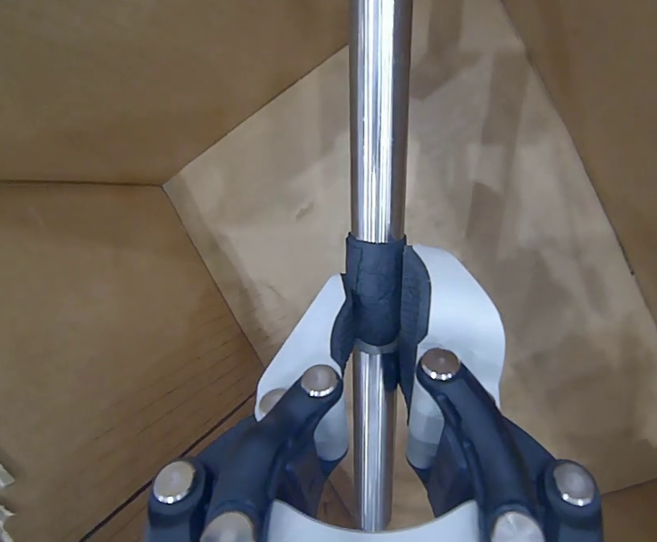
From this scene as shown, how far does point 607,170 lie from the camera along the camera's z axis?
154mm

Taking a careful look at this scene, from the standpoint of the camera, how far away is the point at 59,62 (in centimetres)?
14.8

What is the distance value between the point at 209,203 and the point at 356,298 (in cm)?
17.1

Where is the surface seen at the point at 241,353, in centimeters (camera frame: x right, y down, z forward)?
(-5.6, 5.7, 26.1)

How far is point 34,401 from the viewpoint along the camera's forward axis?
0.16 m

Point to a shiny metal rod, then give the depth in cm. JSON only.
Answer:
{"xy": [379, 35], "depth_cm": 9.4}

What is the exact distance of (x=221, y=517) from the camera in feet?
0.21

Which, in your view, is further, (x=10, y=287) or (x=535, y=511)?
(x=10, y=287)

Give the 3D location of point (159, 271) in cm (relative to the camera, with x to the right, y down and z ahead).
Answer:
(-9.6, 0.3, 23.6)

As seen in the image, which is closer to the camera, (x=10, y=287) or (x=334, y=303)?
(x=334, y=303)

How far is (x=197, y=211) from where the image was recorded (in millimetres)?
266

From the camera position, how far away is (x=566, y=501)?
2.35 inches

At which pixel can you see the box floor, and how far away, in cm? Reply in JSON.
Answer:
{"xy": [468, 189], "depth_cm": 19.5}

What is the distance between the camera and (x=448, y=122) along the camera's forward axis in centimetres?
19.2

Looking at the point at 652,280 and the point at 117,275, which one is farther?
the point at 117,275

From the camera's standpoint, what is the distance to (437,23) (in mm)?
184

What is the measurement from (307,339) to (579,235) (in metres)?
0.15

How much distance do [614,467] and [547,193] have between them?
15.5cm

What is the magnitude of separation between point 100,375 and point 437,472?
157mm
